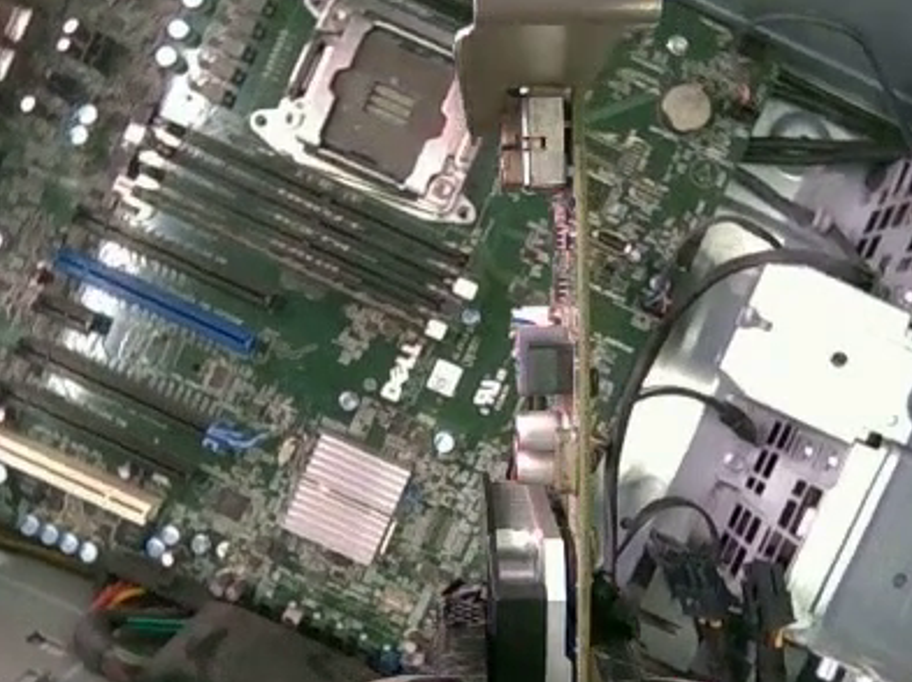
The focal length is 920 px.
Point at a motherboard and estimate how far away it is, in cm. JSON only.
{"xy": [216, 353], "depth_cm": 38.8}
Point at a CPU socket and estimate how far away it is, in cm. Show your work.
Pixel: (365, 114)
Opposite edges: (354, 185), (428, 26)
Apparent span = √((428 − 354)² + (185 − 26)²) = 175 px
Actual span ≈ 7.4 cm
Distance = focal length × actual span ÷ apparent span = 920 × 7.4 ÷ 175 = 38.9 cm
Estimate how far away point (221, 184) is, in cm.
38.4
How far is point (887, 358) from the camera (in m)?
0.31
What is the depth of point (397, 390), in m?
0.39
